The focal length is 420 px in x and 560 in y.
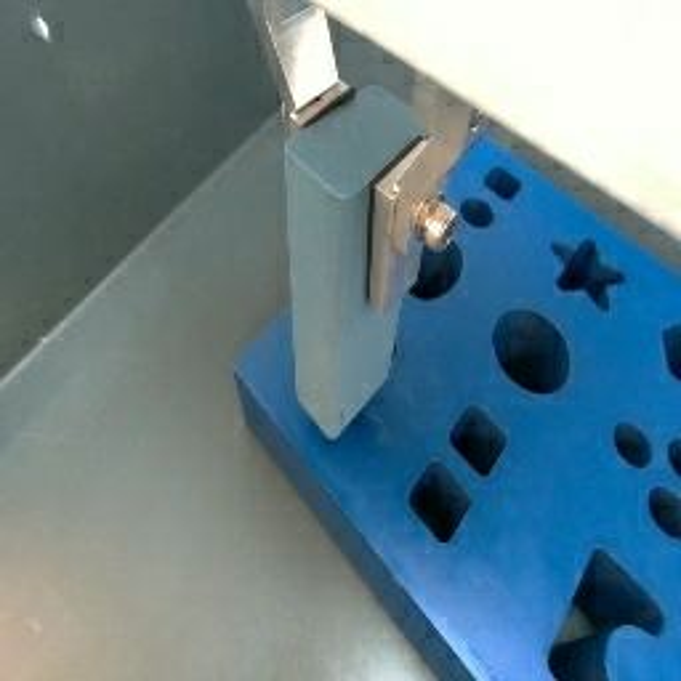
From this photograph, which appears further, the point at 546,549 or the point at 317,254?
the point at 546,549

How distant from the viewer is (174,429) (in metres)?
0.254

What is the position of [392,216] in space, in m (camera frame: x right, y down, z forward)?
(0.016, -0.026, 0.115)

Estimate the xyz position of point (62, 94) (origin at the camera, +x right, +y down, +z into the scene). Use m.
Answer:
(-0.164, -0.112, 0.249)

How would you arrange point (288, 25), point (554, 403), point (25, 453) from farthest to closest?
point (25, 453)
point (554, 403)
point (288, 25)

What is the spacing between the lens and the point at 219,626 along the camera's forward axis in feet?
0.687

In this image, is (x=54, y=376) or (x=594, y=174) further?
(x=54, y=376)

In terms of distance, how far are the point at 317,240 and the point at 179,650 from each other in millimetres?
174

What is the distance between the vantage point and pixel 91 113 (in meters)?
0.266

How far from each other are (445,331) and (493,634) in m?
0.114

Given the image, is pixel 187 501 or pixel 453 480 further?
pixel 187 501

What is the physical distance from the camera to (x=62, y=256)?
0.906 feet

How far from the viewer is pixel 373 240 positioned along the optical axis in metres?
0.126

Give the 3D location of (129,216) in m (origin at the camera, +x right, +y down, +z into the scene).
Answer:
(-0.152, -0.069, 0.307)

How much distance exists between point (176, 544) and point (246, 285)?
140 mm

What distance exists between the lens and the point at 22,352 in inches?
10.70

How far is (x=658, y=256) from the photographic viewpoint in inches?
12.39

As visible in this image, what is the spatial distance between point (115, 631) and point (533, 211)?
12.15 inches

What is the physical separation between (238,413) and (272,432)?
0.160 feet

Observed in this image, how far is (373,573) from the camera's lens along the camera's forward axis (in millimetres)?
200

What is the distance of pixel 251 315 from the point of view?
294mm

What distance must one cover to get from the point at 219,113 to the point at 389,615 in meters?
0.307

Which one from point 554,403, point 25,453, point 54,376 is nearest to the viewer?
point 554,403
